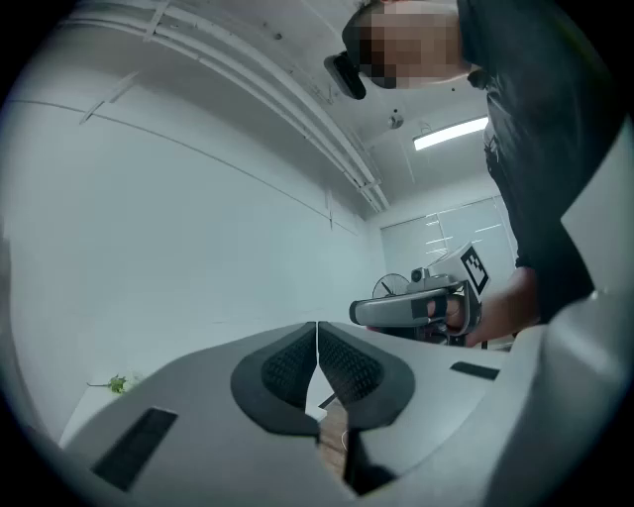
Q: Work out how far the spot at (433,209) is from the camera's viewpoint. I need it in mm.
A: 2325mm from the camera.
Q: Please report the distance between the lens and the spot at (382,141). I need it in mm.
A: Somewhere near 2169mm.
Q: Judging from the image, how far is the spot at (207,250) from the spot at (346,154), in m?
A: 1.842m
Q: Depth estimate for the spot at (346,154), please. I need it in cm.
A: Somewhere near 168.7cm.
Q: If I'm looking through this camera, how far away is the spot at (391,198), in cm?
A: Roughly 283.7cm.
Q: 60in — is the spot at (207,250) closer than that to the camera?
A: yes
